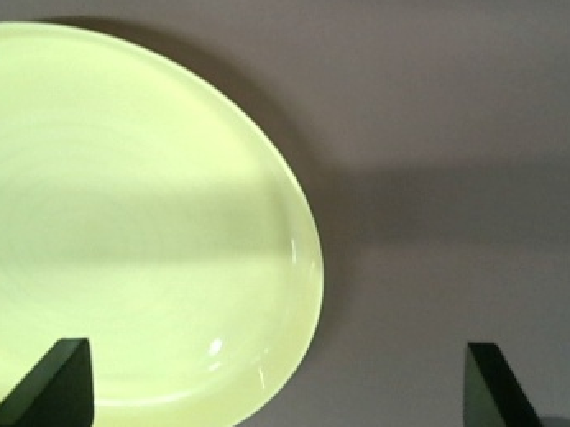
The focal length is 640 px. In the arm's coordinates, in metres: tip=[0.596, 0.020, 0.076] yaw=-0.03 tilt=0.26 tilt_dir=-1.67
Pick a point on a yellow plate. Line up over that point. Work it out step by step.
Yellow plate: pixel (18, 186)
Where the gripper would land: (298, 226)
Error right in the image ≈ -0.103 m
Error up in the image ≈ 0.011 m
Image right, in the arm's axes = (cos(yaw), sin(yaw)) = (cos(-0.03), sin(-0.03)) = (1.000, -0.030)
Image up, in the arm's axes = (-sin(yaw), cos(yaw)) = (0.030, 1.000)
Move = error right × image right + error up × image up = -0.103 × (1.000, -0.030) + 0.011 × (0.030, 1.000) = (-0.103, 0.014) m
New position = tip + move = (0.596, 0.020) + (-0.103, 0.014) = (0.493, 0.034) m
Length of the move = √((-0.103)² + 0.014²) = 0.104 m
Already lined up (within 0.02 m)? 0.104 ≥ 0.02, so no
